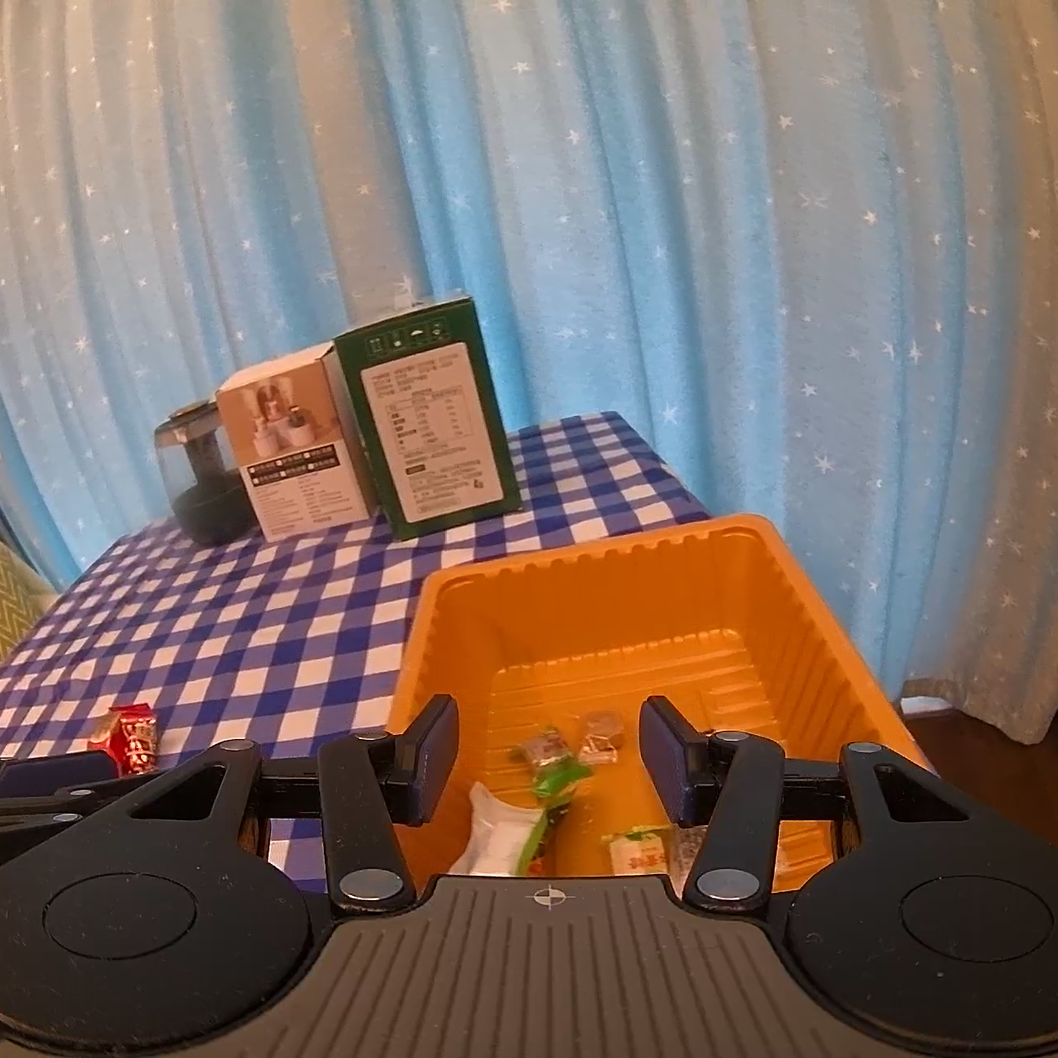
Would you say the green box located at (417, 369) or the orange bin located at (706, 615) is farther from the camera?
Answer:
The green box.
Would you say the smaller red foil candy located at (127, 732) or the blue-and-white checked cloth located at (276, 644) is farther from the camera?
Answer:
The blue-and-white checked cloth.
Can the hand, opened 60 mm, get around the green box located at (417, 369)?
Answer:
No.
